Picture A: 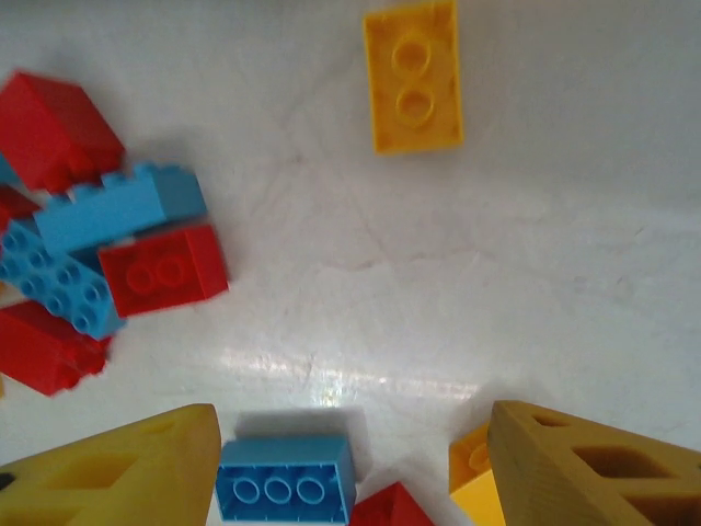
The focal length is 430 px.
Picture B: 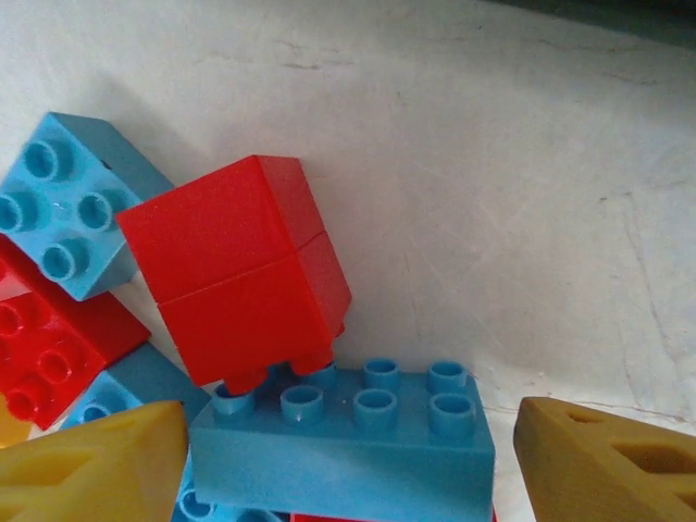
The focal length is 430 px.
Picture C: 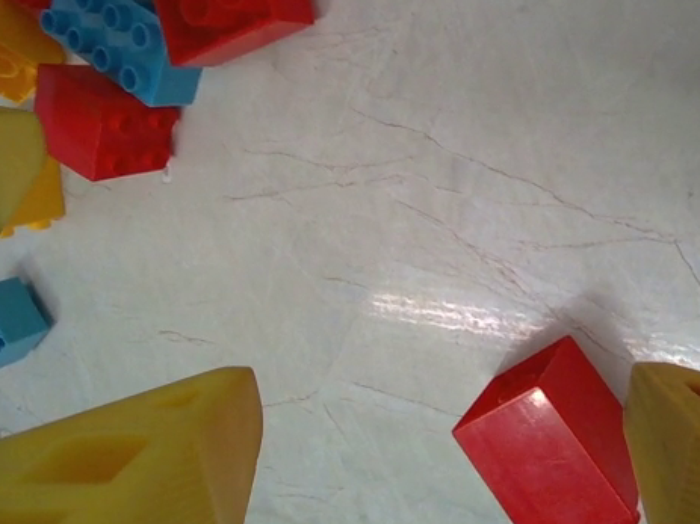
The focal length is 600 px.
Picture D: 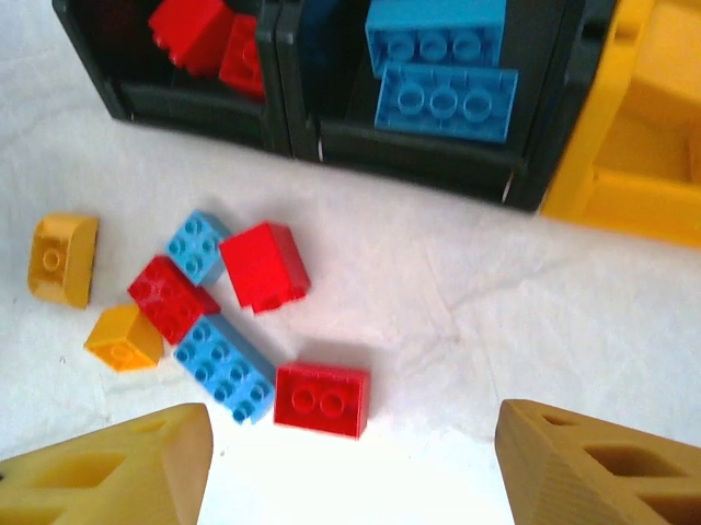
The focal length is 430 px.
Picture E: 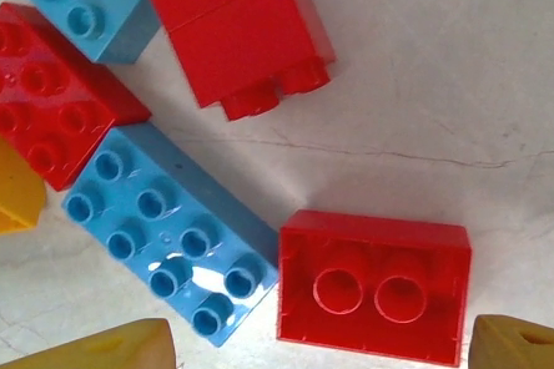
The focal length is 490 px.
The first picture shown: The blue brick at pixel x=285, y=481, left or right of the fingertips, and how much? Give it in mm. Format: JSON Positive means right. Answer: {"right_mm": -29}
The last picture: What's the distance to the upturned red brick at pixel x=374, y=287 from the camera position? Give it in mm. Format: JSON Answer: {"result_mm": 126}
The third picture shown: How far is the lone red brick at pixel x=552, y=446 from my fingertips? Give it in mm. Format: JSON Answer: {"result_mm": 71}
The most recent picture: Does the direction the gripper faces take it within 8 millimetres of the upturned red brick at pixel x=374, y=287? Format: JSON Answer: {"result": false}
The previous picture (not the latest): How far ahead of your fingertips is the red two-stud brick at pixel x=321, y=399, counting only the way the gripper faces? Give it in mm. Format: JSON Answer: {"result_mm": 103}
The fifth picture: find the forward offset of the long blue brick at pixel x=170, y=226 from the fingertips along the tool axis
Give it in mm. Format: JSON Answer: {"result_mm": 47}
